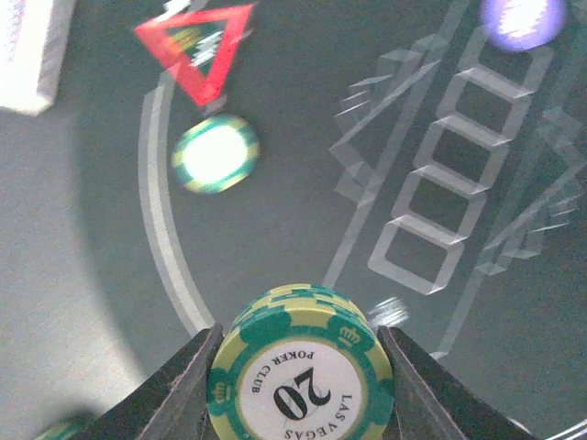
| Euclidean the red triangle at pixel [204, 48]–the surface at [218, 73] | 0.7 inches |
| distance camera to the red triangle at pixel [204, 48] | 8.3 inches |
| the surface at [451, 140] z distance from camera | 9.0 inches |
